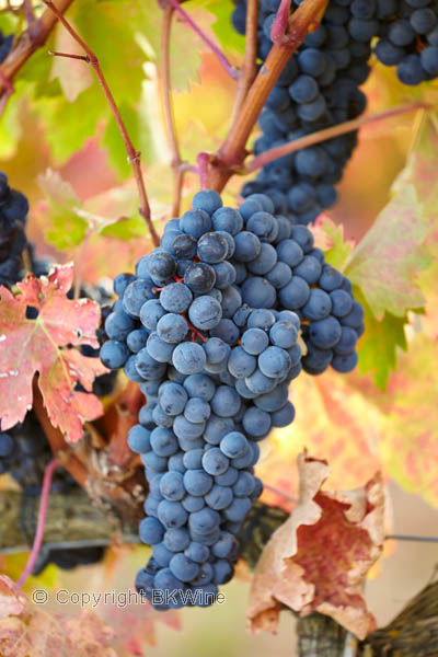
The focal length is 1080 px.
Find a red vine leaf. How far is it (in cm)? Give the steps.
Position in the image: (321, 553)
Edge pixels: (273, 630), (376, 476)
Size in the image = sqrt((376 - 273)^2 + (630 - 476)^2) = 185 px
Physical size ≈ 8.5 cm
Distance = focal length * physical size / size in the image = 1080 * 8.5 / 185 = 49.6 cm
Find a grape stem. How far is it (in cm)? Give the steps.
Position in the image: (171, 113)
Edge pixels: (164, 8), (177, 216)
Size in the image = sqrt((177 - 164)^2 + (216 - 8)^2) = 208 px
Physical size ≈ 10.0 cm
Distance = focal length * physical size / size in the image = 1080 * 10.0 / 208 = 51.9 cm
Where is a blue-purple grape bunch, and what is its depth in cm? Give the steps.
Position in the image: (219, 375)
Edge pixels: (163, 608), (258, 194)
Size in the image = sqrt((258 - 163)^2 + (608 - 194)^2) = 425 px
Physical size ≈ 17.5 cm
Distance = focal length * physical size / size in the image = 1080 * 17.5 / 425 = 44.5 cm
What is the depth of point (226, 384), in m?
0.443
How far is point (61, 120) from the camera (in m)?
0.638
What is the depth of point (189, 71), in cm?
56.0
